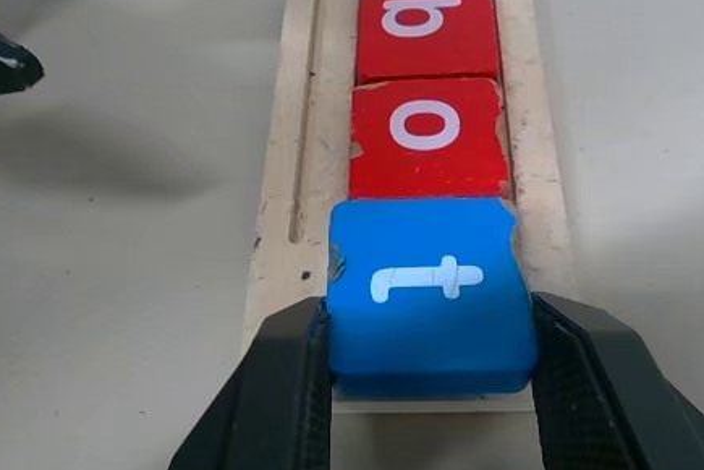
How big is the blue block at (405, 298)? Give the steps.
True size ≈ 2.9 cm
Edge pixels: (327, 300), (528, 296)
Size in pixels = √((528 − 327)² + (300 − 296)²) = 201 px
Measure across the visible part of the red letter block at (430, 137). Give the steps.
True size ≈ 2.9 cm
Edge pixels: (354, 139), (499, 136)
Size in pixels = √((499 − 354)² + (139 − 136)²) = 145 px
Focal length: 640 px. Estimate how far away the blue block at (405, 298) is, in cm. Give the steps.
Depth = focal length × true size / size in pixels = 640 × 2.9 / 201 = 9.2 cm
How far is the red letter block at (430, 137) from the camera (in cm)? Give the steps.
Depth = focal length × true size / size in pixels = 640 × 2.9 / 145 = 12.8 cm
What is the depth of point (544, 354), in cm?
8.8
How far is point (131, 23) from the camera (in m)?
0.173
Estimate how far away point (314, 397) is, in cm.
7.2
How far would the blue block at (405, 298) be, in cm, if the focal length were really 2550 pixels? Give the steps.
Depth = focal length × true size / size in pixels = 2550 × 2.9 / 201 = 36.8 cm
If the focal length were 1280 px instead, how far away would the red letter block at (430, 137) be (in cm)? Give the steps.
Depth = focal length × true size / size in pixels = 1280 × 2.9 / 145 = 25.6 cm
